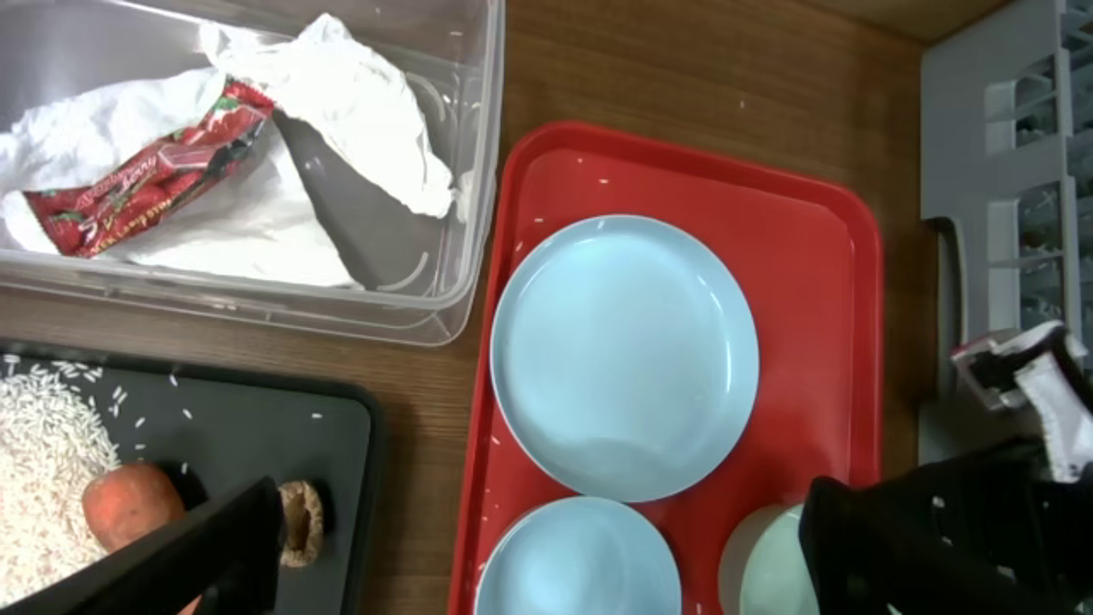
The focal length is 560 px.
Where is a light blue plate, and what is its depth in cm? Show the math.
Position in the image: (624, 347)
Edge pixels: (598, 496), (651, 219)
Apparent size = sqrt((651 - 598)^2 + (496 - 219)^2) = 282 px
Actual size ≈ 18.4 cm
Distance = focal length * actual size / apparent size = 560 * 18.4 / 282 = 36.5 cm
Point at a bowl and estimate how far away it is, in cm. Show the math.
Position in the image: (583, 561)
Edge pixels: (490, 556), (672, 556)
Apparent size = 672 - 490 = 182 px
Actual size ≈ 10.7 cm
Distance = focal length * actual size / apparent size = 560 * 10.7 / 182 = 32.9 cm
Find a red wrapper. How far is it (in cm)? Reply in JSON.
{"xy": [96, 214], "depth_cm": 27.8}
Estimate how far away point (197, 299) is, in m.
0.314
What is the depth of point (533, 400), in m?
0.354
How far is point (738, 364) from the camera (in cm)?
38.2
